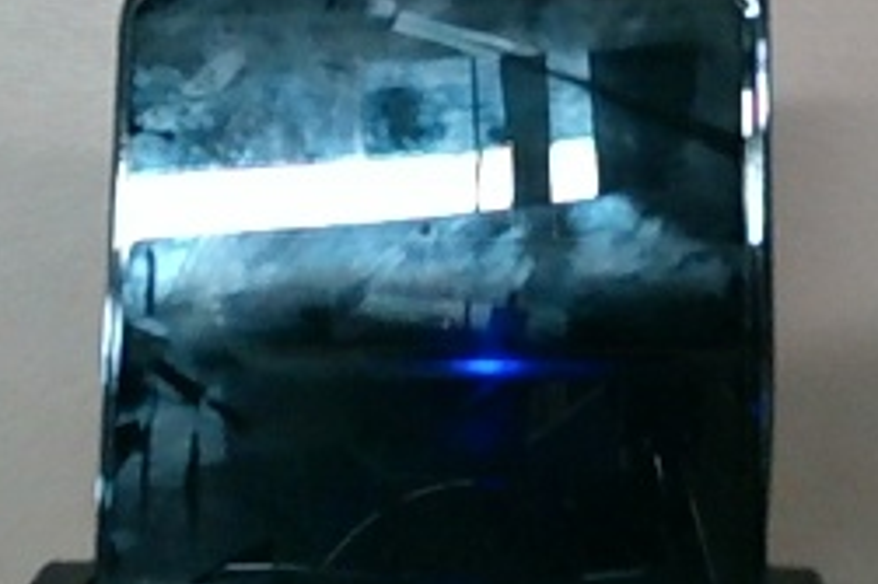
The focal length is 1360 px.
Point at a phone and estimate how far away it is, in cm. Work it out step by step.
Location: (432, 501)
Opposite edges: (102, 458), (766, 472)
Size in pixels = sqrt((766 - 102)^2 + (472 - 458)^2) = 664 px
Real size: about 7.3 cm
Depth = focal length * real size / size in pixels = 1360 * 7.3 / 664 = 15.0 cm
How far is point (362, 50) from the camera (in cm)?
15.4
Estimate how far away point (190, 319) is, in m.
0.15
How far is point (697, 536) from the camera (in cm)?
14.8
